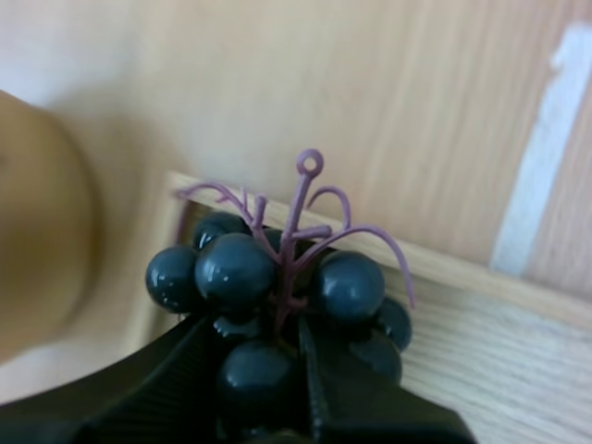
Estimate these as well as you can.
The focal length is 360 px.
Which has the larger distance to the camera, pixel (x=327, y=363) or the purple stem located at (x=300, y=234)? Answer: the purple stem located at (x=300, y=234)
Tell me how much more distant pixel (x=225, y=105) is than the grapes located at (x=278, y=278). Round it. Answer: 0.05 metres
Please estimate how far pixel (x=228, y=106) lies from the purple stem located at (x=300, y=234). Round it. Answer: 0.08 metres
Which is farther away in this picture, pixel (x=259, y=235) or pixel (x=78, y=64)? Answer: pixel (x=78, y=64)
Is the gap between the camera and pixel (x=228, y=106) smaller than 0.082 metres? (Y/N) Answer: N
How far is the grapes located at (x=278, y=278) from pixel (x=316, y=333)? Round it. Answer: 0.02 metres
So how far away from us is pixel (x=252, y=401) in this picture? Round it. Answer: 0.09 metres
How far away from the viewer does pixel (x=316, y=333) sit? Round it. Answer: 0.10 metres
